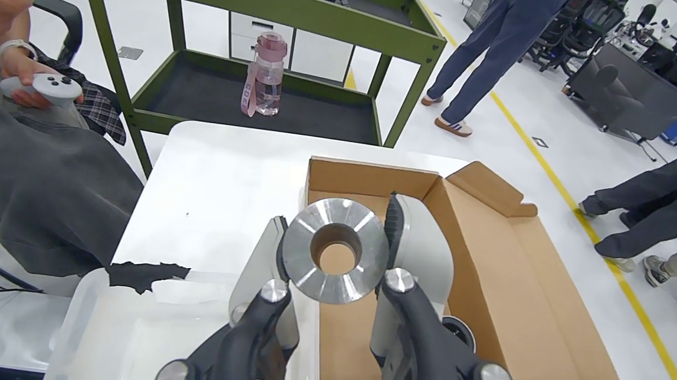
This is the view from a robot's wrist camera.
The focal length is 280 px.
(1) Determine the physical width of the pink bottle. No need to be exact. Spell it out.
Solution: Four inches.
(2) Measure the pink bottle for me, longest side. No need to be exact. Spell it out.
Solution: Nine inches.
